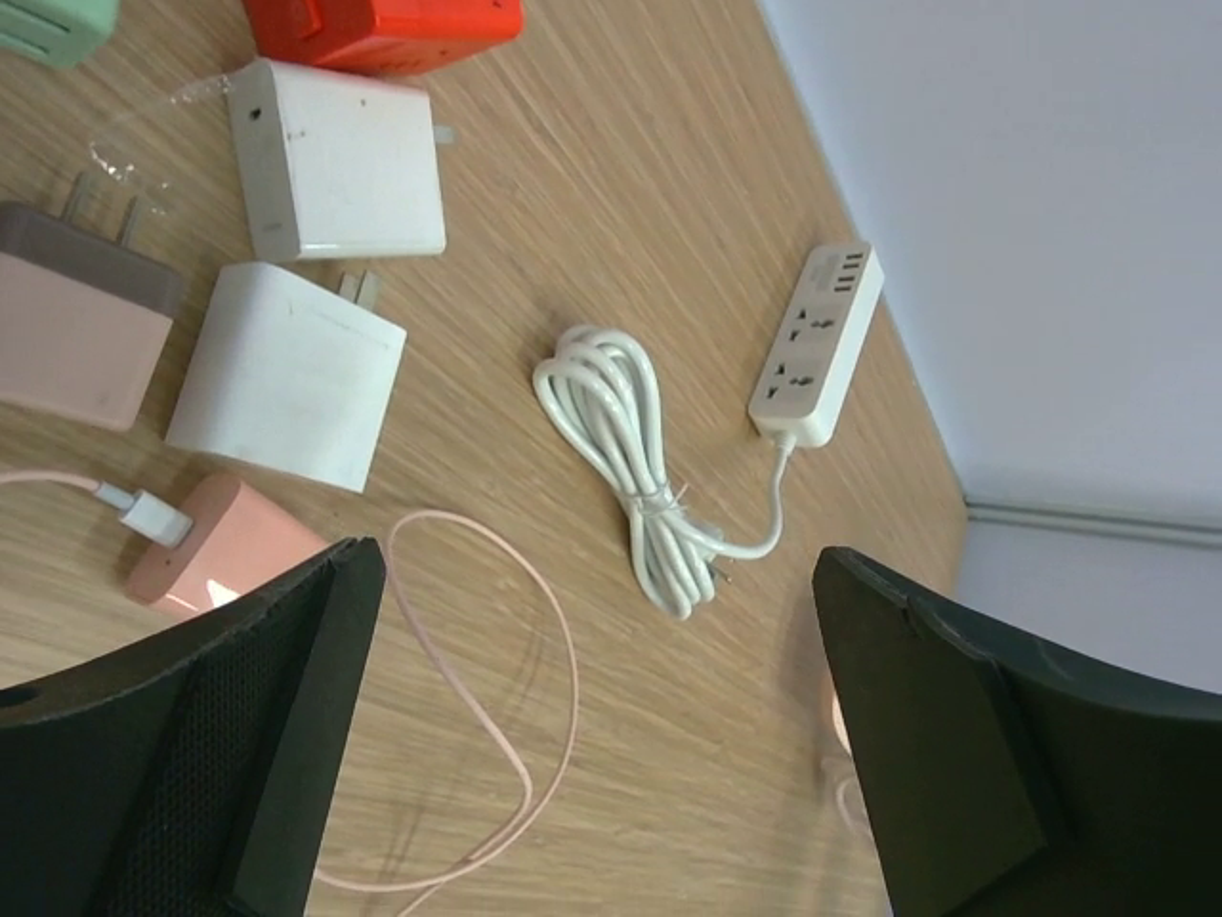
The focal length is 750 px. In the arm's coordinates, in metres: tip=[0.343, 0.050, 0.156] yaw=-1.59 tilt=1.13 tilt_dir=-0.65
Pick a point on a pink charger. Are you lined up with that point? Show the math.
Pink charger: pixel (201, 543)
Spot straight below the gripper: (284, 508)
Gap right in the image ≈ -0.026 m
Gap up in the image ≈ -0.007 m
Image right, in the arm's axes = (cos(yaw), sin(yaw)) = (cos(-1.59), sin(-1.59)) = (-0.019, -1.000)
Image up, in the arm's axes = (-sin(yaw), cos(yaw)) = (1.000, -0.019)
Move = gap right × image right + gap up × image up = -0.026 × (-0.019, -1.000) + (-0.007) × (1.000, -0.019) = (-0.007, 0.026) m
New position = tip + move = (0.343, 0.050) + (-0.007, 0.026) = (0.336, 0.076) m
Distance to move = √((-0.007)² + 0.026²) = 0.027 m
Lined up (within 0.02 m)? 0.027 ≥ 0.02, so no
